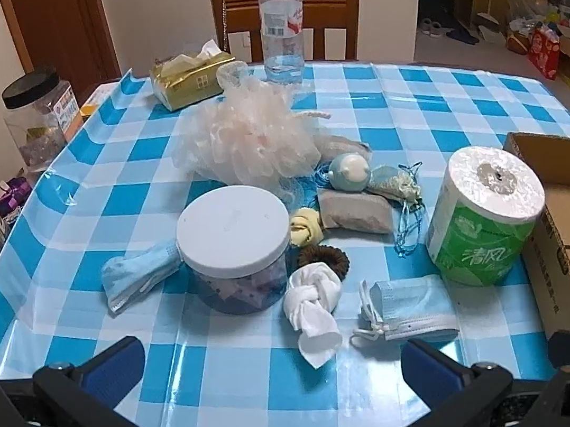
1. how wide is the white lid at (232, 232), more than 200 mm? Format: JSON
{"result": false}
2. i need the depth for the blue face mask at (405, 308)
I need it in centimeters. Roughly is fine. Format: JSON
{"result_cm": 31}
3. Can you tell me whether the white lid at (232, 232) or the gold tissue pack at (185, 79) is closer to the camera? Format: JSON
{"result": "white lid"}
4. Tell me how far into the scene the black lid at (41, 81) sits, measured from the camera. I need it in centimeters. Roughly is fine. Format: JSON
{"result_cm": 45}
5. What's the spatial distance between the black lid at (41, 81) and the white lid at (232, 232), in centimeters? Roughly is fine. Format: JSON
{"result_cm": 39}
